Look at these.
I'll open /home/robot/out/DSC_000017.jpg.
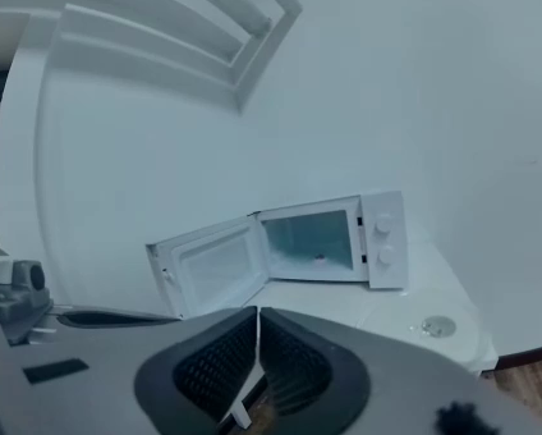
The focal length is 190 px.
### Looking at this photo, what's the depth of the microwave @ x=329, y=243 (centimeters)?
78.6

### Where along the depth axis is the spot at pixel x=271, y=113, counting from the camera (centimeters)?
92.2

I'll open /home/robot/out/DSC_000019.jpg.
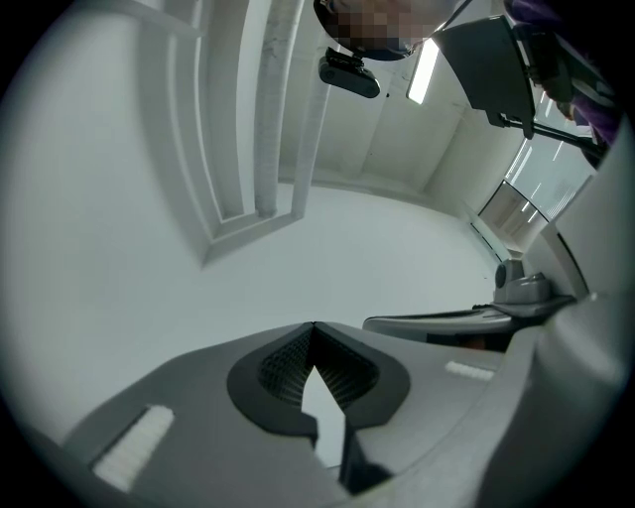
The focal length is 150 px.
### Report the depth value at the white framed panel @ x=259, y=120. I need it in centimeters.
51.9

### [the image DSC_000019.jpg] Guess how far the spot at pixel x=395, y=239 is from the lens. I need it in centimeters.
105.4

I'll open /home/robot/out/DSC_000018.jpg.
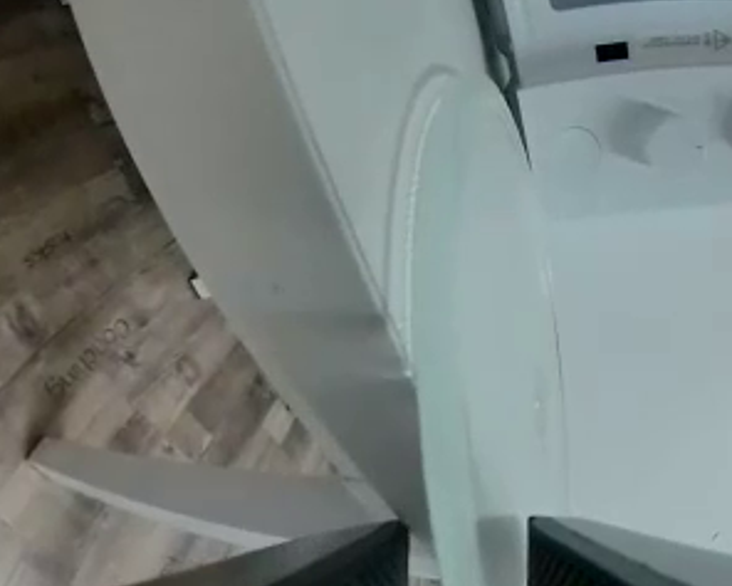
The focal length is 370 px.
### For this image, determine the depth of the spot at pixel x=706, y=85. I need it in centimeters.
15.6

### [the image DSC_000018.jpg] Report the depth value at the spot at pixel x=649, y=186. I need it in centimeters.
20.2

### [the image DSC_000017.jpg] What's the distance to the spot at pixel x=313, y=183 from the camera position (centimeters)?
88.0

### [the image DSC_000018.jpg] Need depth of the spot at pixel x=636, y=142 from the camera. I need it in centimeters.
19.0

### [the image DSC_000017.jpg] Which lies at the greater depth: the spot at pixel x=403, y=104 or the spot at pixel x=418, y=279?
spot at pixel x=403, y=104

